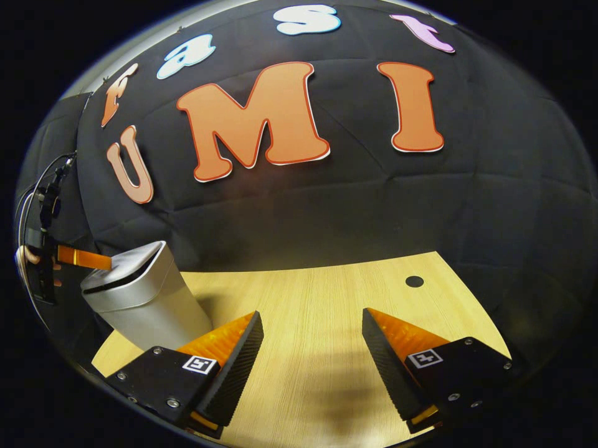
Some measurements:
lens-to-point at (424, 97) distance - 34.5 cm
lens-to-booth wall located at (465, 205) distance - 47.2 cm
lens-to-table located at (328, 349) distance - 33.7 cm
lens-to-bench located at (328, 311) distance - 45.3 cm
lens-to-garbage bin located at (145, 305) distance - 26.3 cm
